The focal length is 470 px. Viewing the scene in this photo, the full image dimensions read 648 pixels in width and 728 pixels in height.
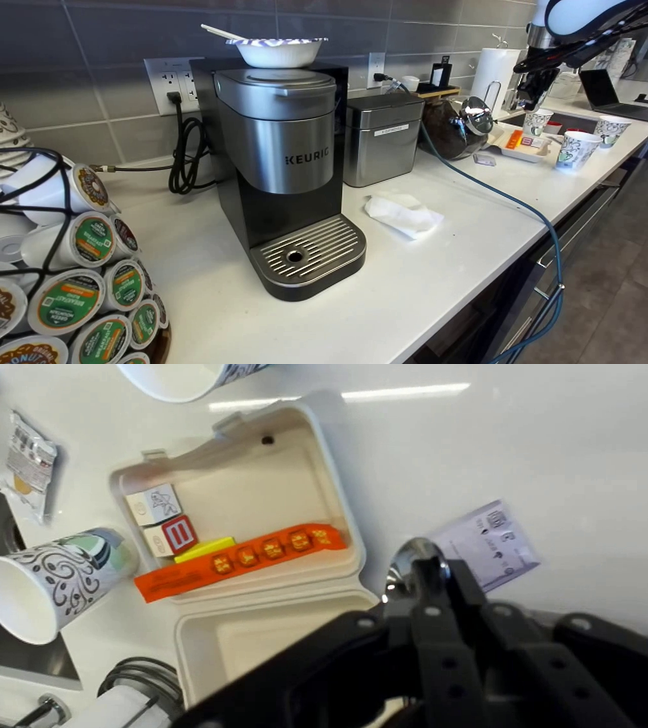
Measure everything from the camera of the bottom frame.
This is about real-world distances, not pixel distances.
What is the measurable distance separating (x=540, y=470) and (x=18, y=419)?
495 mm

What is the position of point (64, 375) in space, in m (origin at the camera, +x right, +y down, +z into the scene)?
(-0.242, -0.160, 0.457)

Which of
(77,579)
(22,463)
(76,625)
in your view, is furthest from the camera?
(76,625)

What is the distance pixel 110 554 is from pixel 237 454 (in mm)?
177

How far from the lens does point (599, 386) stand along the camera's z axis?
28.5 centimetres

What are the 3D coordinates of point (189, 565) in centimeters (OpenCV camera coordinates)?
(-12.6, 1.8, 45.4)

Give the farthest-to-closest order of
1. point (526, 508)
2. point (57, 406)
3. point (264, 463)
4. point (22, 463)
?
point (22, 463), point (57, 406), point (264, 463), point (526, 508)

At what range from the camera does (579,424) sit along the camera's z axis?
0.298 meters

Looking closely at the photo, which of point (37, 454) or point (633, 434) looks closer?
point (633, 434)

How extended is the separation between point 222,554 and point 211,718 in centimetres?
36.0

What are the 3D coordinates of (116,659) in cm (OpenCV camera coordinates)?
(-26.0, 14.3, 61.4)

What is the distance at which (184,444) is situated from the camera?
1.424 feet

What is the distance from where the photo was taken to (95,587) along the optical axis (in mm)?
463

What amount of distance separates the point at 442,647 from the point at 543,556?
277mm

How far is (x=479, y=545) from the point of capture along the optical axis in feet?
1.159

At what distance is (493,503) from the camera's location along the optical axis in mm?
340

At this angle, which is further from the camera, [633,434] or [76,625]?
[76,625]

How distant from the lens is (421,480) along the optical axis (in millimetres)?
357

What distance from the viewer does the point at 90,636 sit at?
2.021 ft

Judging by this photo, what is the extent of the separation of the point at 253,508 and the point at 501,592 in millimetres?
223

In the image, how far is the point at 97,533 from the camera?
0.489m

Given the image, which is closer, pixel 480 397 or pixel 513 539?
pixel 480 397

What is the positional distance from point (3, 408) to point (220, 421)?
276 millimetres
